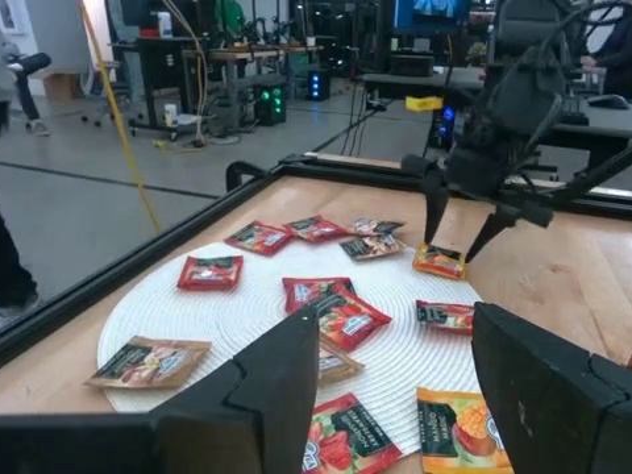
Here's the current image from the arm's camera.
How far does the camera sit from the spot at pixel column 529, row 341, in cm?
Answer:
About 7.6 cm.
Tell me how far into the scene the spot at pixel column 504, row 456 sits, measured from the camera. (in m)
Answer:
About 0.270 m.
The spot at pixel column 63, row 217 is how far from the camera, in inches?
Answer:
Roughly 112.1 in.
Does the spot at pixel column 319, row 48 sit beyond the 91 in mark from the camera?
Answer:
yes
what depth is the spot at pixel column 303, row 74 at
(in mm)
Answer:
I'd say 5125 mm.
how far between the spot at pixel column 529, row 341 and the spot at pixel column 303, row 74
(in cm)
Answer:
Roughly 541.7 cm.
